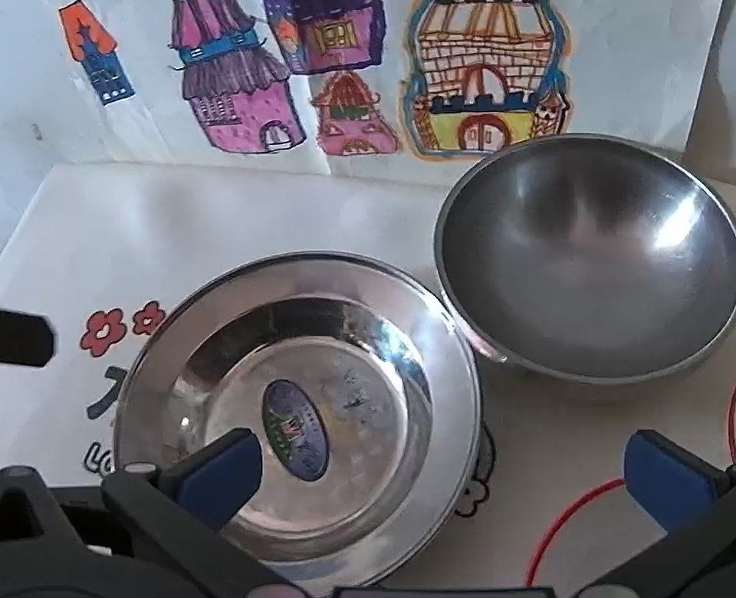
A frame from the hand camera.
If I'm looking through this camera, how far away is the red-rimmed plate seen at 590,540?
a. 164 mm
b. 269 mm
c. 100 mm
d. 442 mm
a

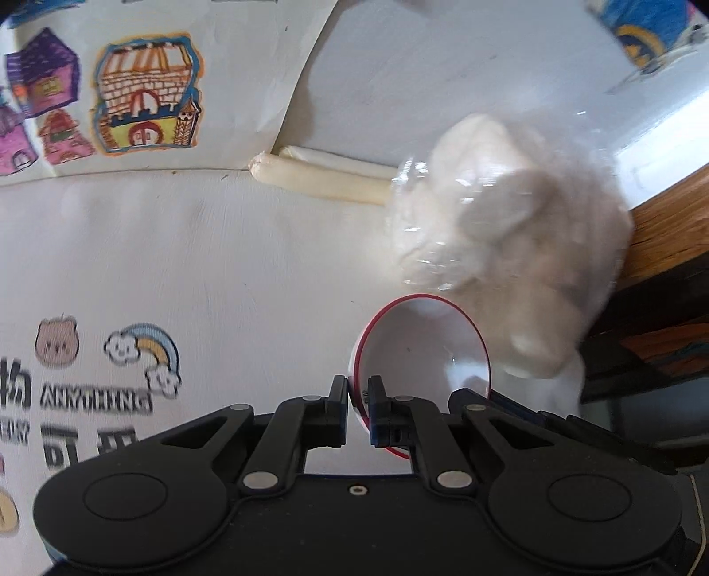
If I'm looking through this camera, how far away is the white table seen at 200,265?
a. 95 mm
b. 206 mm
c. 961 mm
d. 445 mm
b

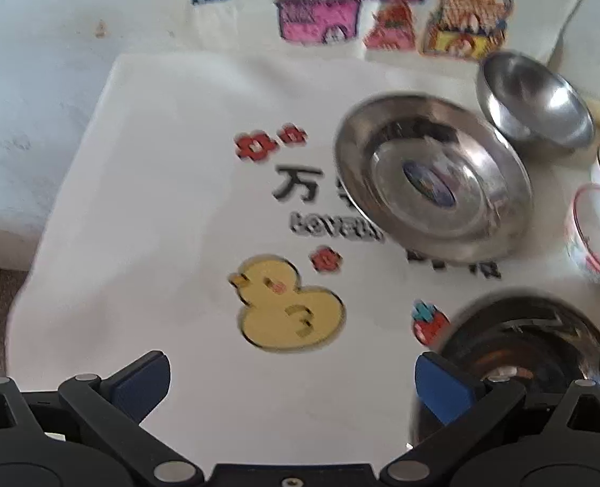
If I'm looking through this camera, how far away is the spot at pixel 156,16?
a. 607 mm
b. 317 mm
b

